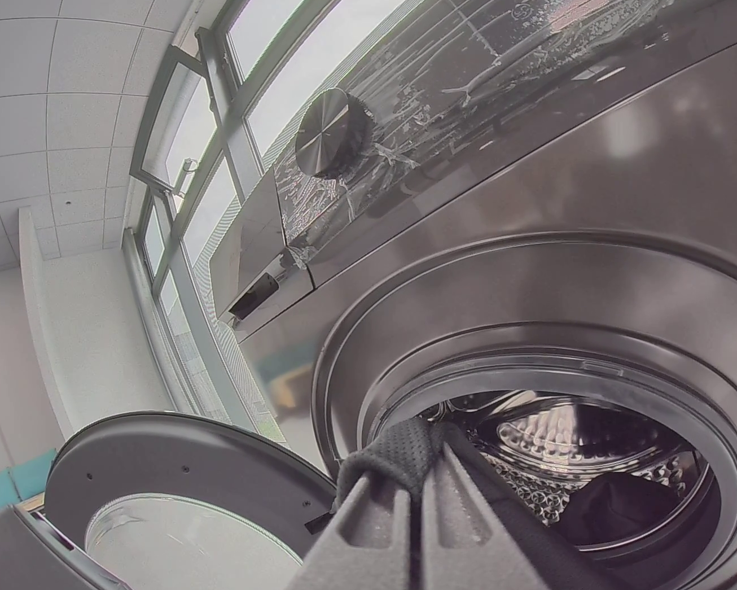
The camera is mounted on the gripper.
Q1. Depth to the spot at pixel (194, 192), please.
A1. about 200 centimeters

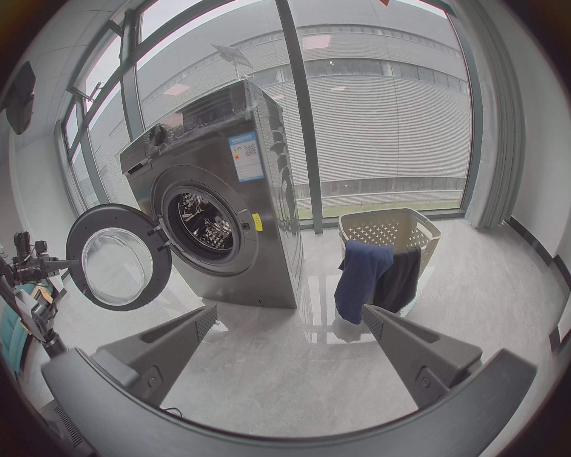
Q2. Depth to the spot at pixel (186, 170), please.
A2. about 38 centimeters

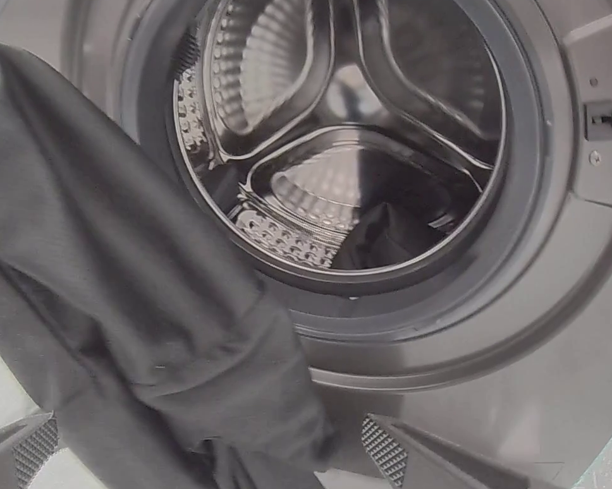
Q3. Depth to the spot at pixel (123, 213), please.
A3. about 11 centimeters

